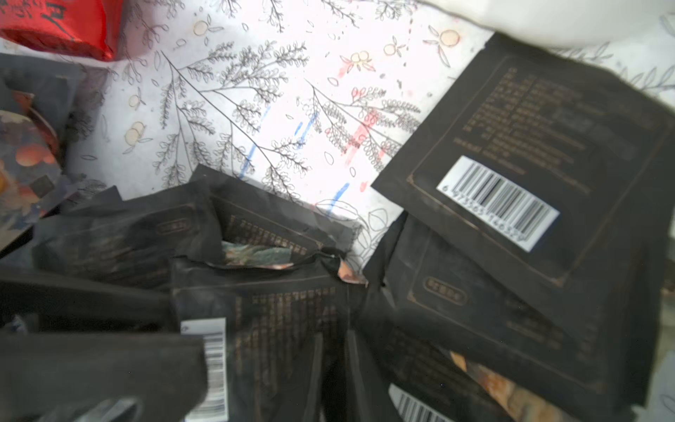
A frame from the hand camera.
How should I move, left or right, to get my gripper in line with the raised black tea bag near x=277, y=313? I'm going with left.
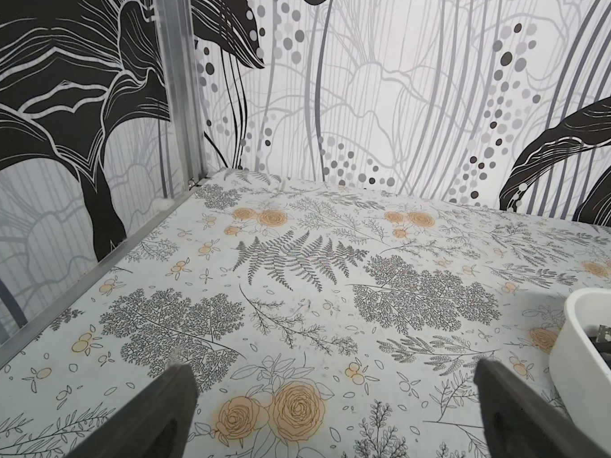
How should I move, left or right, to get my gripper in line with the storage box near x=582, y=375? I'm going with right.
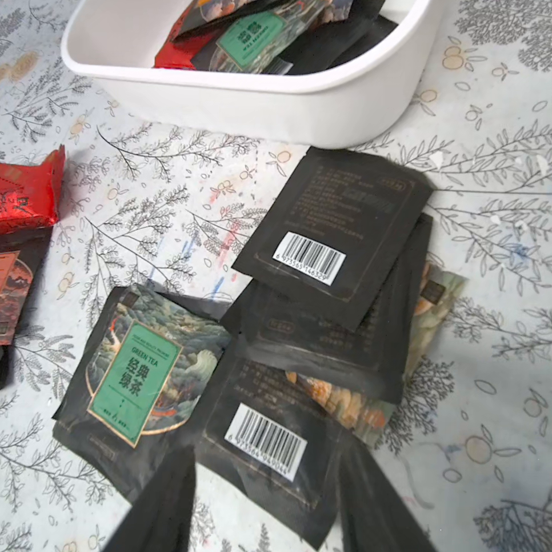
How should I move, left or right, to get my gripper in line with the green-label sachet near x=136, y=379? I'm going with left.
